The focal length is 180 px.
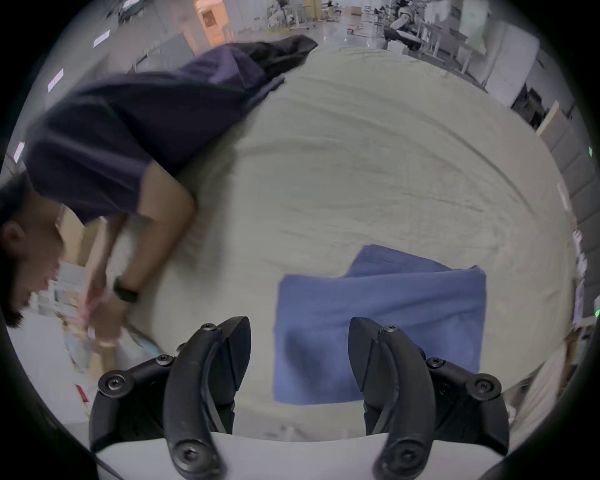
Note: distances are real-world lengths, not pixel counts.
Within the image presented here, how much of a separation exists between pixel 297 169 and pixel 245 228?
111mm

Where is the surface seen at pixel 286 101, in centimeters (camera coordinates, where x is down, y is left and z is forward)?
(-29.6, 2.8, 30.2)

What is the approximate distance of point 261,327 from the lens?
0.192 meters

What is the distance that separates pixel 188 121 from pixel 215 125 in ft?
0.180

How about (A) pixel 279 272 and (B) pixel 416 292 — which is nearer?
(B) pixel 416 292

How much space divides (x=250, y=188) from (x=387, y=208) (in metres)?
0.191

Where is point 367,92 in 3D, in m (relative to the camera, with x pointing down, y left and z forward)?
(-0.337, -0.152, 0.292)

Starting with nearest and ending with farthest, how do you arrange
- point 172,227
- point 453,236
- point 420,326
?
point 420,326 < point 453,236 < point 172,227

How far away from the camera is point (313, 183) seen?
23.4 centimetres

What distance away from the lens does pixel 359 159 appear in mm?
237

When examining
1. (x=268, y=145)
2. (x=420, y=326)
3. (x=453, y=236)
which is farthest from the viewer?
(x=268, y=145)

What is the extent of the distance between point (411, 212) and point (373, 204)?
5.5cm

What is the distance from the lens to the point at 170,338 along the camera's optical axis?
20.3cm

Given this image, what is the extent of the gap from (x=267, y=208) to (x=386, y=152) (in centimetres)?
20.1

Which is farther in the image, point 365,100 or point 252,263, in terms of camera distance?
point 365,100

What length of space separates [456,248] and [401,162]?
15.1cm

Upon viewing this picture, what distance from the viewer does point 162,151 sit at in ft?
0.765

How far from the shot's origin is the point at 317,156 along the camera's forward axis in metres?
0.247

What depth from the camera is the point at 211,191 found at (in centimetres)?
25.8

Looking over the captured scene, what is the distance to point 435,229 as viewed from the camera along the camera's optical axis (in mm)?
194

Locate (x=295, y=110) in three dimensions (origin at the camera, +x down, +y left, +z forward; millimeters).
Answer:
(-256, 10, 288)

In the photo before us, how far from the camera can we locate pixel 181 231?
249 mm

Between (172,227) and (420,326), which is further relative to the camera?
(172,227)
